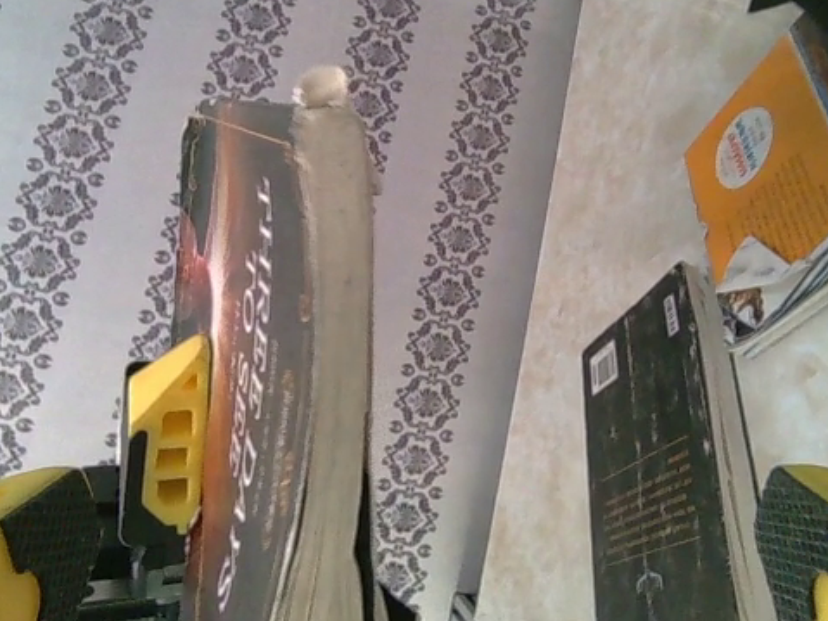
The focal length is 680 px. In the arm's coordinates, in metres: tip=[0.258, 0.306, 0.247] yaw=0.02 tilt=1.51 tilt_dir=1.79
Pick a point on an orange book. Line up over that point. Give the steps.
Orange book: pixel (763, 160)
Where the gripper would land: right of the image
Gap right in the image ≈ -0.046 m
Gap up in the image ≈ 0.280 m
Image right, in the arm's axes = (cos(yaw), sin(yaw)) = (cos(0.02), sin(0.02)) = (1.000, 0.020)
Image up, in the arm's axes = (-sin(yaw), cos(yaw)) = (-0.020, 1.000)
Move = gap right × image right + gap up × image up = -0.046 × (1.000, 0.020) + 0.280 × (-0.020, 1.000) = (-0.052, 0.279) m
New position = tip + move = (0.258, 0.306) + (-0.052, 0.279) = (0.206, 0.585) m
Length of the move = √((-0.052)² + 0.279²) = 0.284 m
Lined up before moving (within 0.02 m)? 0.284 ≥ 0.02, so no
